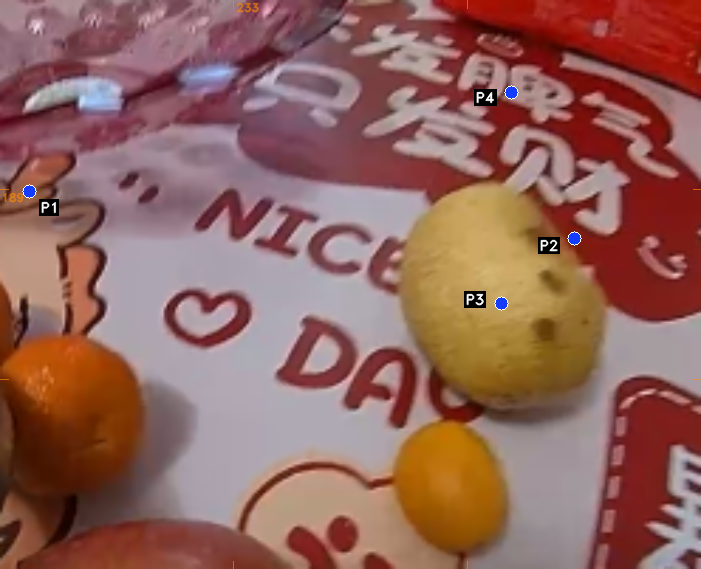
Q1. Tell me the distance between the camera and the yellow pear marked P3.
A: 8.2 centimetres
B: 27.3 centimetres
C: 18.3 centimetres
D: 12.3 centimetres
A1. C

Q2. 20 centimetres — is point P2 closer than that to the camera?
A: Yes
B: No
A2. B

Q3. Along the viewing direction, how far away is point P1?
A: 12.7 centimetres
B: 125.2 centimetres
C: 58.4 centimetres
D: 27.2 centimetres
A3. D

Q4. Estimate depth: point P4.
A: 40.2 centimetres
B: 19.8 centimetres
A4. A

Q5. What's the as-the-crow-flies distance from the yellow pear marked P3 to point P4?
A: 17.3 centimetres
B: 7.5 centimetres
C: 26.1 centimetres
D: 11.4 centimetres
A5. C

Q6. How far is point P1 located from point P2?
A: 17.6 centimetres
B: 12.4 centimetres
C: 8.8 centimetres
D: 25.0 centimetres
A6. D

